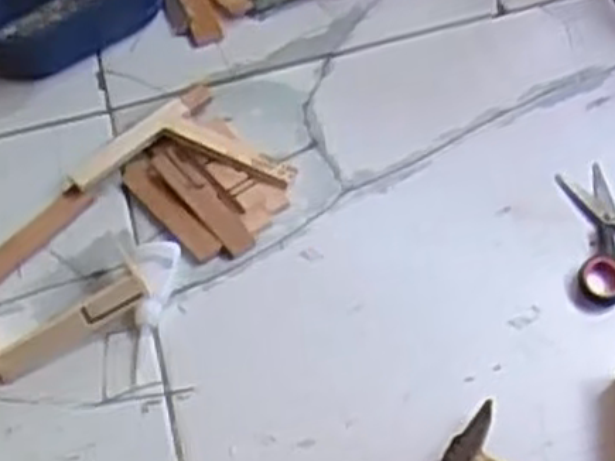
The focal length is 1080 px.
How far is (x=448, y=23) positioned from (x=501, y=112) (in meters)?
0.102

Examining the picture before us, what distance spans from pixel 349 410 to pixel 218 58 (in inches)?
12.77

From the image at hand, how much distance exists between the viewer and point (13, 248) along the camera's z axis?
730 mm

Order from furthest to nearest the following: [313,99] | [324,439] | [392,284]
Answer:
[313,99], [392,284], [324,439]

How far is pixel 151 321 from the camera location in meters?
0.691

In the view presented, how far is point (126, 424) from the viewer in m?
0.651

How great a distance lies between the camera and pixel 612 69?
792 millimetres

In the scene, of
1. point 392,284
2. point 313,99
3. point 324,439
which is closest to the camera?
point 324,439

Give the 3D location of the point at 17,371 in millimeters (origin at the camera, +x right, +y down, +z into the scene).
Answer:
(-180, 87, 671)

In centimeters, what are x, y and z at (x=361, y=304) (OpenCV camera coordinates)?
(3.4, 4.8, 69.1)

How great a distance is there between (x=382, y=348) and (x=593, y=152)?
21.1cm

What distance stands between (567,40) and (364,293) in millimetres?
273

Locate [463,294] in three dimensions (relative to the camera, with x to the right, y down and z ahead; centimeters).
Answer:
(9.9, 4.1, 68.8)

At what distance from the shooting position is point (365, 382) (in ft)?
2.156

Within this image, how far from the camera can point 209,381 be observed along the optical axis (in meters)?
0.663

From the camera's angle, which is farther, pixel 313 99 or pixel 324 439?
pixel 313 99

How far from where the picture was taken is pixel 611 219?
0.706m

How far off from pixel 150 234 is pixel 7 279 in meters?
0.099

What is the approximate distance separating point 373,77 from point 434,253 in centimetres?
16.9

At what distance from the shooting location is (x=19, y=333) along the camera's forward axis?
0.702 metres

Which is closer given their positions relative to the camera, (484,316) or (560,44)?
(484,316)

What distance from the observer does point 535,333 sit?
0.664 meters

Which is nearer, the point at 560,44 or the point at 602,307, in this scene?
the point at 602,307
